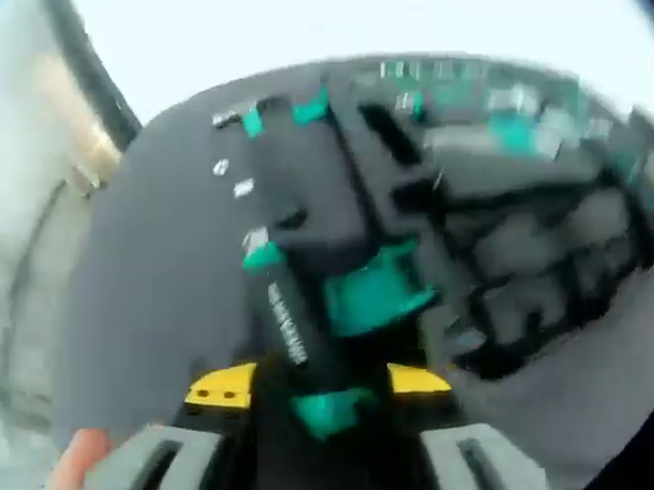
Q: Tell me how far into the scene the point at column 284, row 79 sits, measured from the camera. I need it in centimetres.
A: Estimated at 37.8 centimetres.
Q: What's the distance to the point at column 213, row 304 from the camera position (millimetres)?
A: Approximately 167 millimetres.
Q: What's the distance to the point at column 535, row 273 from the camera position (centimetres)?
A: Roughly 11.0 centimetres.
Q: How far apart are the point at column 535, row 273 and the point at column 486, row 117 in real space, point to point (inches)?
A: Approximately 6.1 inches.
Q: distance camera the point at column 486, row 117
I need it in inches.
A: Maybe 7.4 inches.
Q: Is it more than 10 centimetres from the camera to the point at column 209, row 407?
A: Nope
